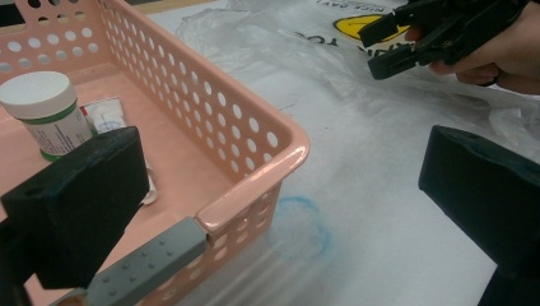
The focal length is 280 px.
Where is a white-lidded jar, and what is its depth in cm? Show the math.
Position in the image: (38, 94)
Endpoints: (25, 125), (74, 92)
Size in pixels = √((74 − 25)² + (125 − 92)²) = 59 px
Actual size ≈ 3.7 cm
Depth = focal length × actual size / size in pixels = 280 × 3.7 / 59 = 17.6 cm
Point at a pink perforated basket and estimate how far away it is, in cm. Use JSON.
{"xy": [226, 145], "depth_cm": 19.0}
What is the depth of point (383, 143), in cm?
25.6
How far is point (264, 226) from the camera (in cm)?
17.8
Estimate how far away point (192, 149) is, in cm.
22.8
